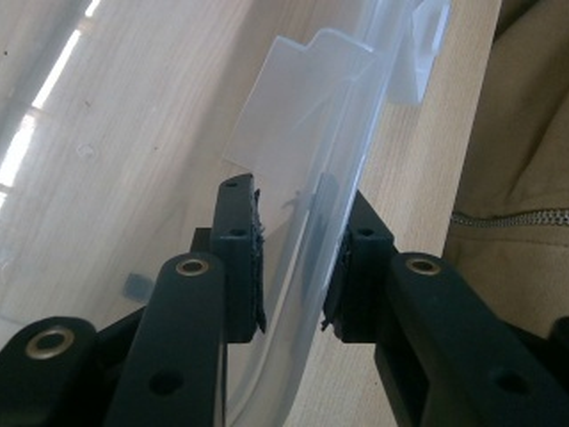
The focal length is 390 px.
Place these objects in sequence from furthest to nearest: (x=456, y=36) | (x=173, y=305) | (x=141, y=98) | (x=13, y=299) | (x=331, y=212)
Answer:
(x=456, y=36) > (x=141, y=98) > (x=13, y=299) > (x=331, y=212) > (x=173, y=305)

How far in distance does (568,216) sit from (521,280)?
3.2cm

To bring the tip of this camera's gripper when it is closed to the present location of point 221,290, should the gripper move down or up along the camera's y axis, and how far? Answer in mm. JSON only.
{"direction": "down", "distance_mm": 18}

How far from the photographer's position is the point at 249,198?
0.092 metres

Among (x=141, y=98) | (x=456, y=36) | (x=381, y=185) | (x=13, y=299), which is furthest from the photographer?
(x=456, y=36)

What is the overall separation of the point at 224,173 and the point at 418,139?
10.2 centimetres

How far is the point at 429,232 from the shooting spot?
197 millimetres

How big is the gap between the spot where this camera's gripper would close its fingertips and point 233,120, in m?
0.079

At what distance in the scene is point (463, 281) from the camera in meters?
0.071

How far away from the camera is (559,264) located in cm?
16.8

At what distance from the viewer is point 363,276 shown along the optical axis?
8.1 centimetres

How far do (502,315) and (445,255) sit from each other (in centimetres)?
4.2

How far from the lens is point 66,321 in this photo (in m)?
0.060

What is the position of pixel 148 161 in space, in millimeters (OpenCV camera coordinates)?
(-58, -22, 161)

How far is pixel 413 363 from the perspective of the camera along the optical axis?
7.1 centimetres

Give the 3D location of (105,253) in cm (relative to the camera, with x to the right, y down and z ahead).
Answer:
(-7.2, 1.6, 15.1)

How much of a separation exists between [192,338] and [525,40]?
0.271m

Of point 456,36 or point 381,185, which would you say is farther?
point 456,36

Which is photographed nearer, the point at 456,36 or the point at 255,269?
the point at 255,269

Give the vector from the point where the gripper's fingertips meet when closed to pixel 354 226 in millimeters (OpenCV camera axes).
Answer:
(18, 7, -26)

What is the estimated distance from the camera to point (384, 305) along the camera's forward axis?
80 millimetres

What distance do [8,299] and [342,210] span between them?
0.136m

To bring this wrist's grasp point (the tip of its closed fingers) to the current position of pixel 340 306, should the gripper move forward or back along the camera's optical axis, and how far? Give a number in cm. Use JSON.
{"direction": "back", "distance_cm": 2.3}

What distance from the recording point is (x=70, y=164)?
0.152 m

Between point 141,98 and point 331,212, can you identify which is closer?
point 331,212

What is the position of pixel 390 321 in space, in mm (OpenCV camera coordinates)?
(20, 21, 77)
